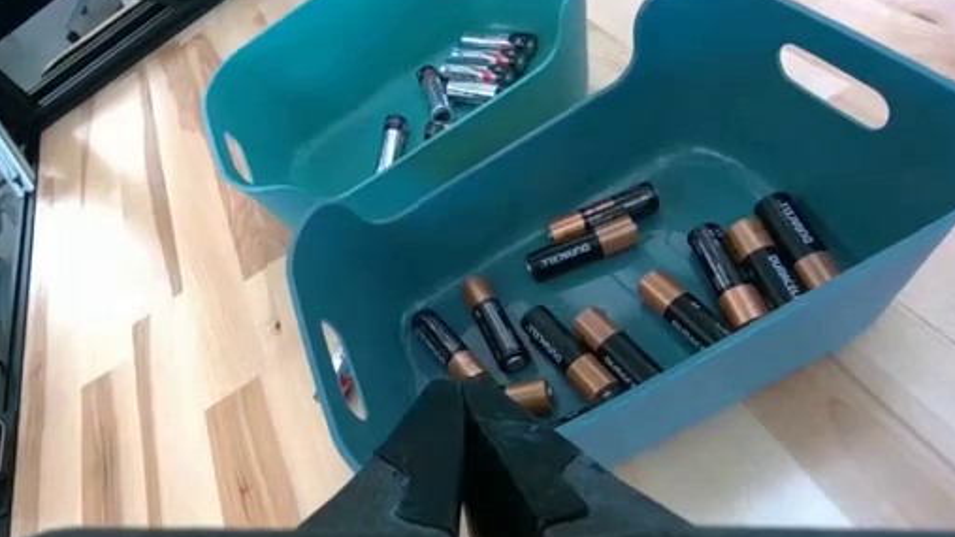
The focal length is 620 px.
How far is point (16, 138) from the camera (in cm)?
65.8
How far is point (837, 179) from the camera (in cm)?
22.2
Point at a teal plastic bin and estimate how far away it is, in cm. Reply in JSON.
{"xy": [703, 125], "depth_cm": 27.1}
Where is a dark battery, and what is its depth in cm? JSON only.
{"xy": [665, 296], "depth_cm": 24.2}
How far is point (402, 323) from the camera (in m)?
0.300
